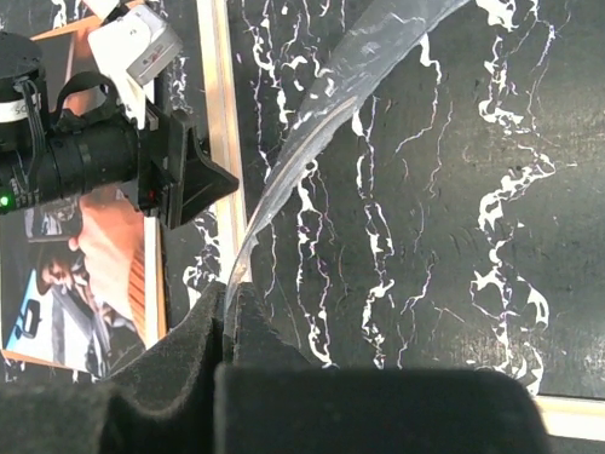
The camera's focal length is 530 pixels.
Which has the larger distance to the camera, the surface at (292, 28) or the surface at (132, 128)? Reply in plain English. Of the two, the surface at (292, 28) and the surface at (132, 128), the farther is the surface at (292, 28).
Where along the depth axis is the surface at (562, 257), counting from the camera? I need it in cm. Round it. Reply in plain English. The estimated depth of the surface at (562, 257) from the camera is 38 cm.
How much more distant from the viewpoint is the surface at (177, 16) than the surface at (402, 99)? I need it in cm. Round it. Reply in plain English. Depth-wise, the surface at (177, 16) exceeds the surface at (402, 99) by 9 cm.
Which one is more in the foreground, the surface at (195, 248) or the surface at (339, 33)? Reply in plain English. Comparing the surface at (195, 248) and the surface at (339, 33), the smaller distance from the camera belongs to the surface at (339, 33).
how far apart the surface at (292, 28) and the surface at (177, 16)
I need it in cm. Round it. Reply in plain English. Straight-line distance, the surface at (292, 28) to the surface at (177, 16): 13 cm.
